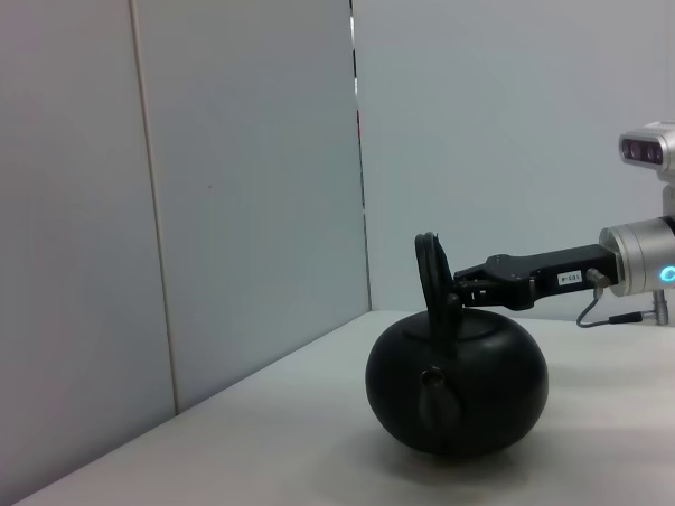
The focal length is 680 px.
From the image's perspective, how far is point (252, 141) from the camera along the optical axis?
73.6 centimetres

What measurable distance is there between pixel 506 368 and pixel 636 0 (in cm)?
51.8

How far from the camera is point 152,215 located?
0.613 m

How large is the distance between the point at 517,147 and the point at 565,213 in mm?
101

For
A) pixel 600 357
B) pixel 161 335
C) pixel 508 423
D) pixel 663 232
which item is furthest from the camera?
pixel 600 357

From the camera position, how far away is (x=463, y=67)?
34.40 inches

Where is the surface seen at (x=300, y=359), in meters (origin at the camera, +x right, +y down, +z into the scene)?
(-0.042, 0.123, 0.783)

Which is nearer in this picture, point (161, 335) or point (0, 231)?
point (0, 231)

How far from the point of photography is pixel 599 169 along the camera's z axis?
819mm

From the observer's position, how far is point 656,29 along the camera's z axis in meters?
0.768

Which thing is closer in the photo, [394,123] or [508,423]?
[508,423]

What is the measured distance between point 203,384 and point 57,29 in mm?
348

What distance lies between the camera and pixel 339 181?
2.963ft

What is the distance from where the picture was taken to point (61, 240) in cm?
53.1

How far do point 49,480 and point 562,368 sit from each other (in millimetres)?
478

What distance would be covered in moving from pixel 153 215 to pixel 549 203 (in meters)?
0.489

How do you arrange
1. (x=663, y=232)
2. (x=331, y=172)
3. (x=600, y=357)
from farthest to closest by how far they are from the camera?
(x=331, y=172) > (x=600, y=357) > (x=663, y=232)

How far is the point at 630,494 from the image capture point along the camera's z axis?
443mm

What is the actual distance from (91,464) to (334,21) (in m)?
0.608

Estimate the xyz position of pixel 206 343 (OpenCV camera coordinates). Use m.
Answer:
(-0.131, 0.090, 0.680)

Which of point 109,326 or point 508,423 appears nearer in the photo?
point 508,423

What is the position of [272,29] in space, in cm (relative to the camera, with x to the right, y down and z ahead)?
(-7.3, -25.0, 76.6)

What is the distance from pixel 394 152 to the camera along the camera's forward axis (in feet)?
3.068
